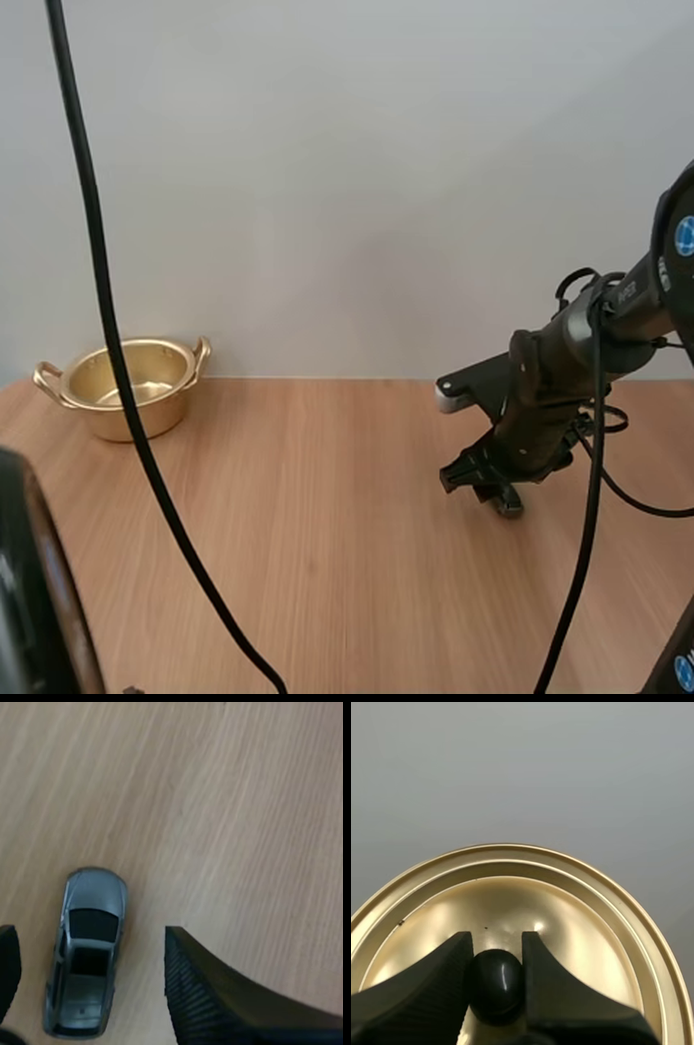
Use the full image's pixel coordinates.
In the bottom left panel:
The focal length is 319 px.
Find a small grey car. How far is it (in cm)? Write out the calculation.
Position in the image: (86, 959)
Edge pixels: (54, 949), (116, 958)
Span in pixels = √((116 - 54)² + (958 - 949)²) = 63 px
Actual span ≈ 2.4 cm
Distance from the camera = focal length · actual span / span in pixels = 319 · 2.4 / 63 = 12.2 cm
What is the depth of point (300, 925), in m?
0.16
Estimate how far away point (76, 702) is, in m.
0.15
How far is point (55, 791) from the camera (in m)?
0.14
